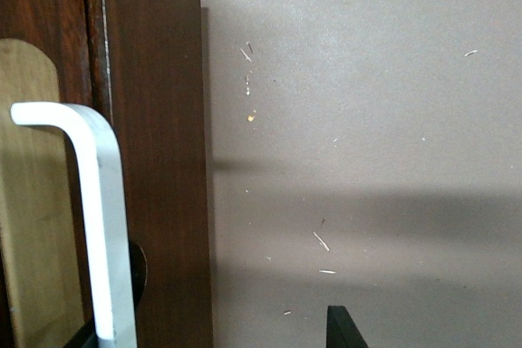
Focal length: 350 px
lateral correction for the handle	left 1.5 inches
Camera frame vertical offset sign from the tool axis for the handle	up
